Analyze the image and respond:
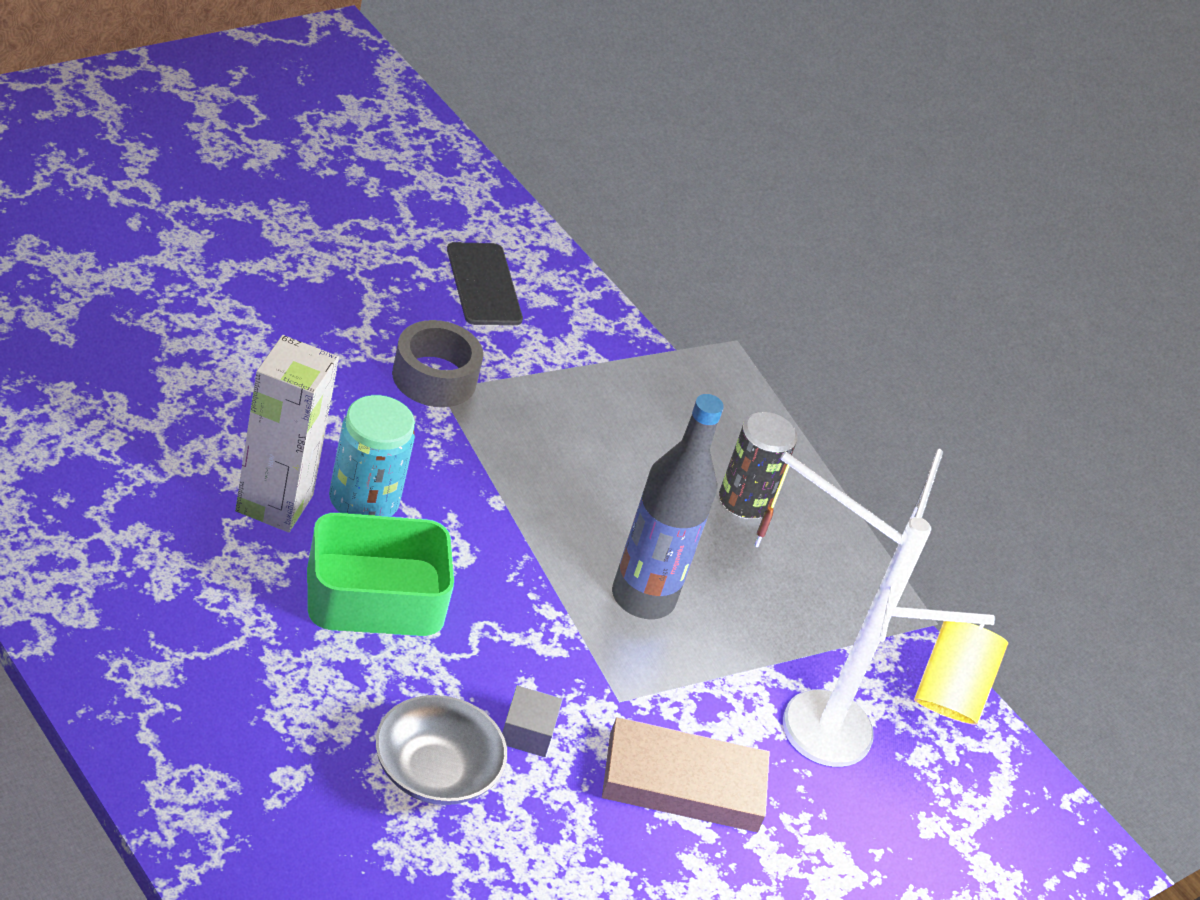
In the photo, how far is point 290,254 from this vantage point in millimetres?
2850

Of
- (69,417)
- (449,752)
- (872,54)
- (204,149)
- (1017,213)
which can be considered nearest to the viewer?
(449,752)

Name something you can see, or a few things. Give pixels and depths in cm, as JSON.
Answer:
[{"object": "box", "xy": [285, 432], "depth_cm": 240.9}]

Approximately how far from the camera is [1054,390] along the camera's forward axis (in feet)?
14.371

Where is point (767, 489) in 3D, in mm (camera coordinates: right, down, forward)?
(198, 47, 2647)

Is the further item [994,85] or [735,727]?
[994,85]

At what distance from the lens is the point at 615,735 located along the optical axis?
235.8 cm

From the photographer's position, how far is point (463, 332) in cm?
274.0

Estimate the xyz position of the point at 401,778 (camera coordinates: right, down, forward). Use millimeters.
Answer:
(-202, 335, 2285)

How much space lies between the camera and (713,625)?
100.20 inches

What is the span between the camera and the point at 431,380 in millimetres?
2676

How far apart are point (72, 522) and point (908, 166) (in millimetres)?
2774

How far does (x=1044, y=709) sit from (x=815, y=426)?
27.92 inches

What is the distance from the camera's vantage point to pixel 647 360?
2.853 m

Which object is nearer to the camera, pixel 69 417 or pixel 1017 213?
pixel 69 417

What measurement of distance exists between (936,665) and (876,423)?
1907mm

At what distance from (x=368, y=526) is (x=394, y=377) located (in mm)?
304

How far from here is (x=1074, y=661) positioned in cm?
385.2
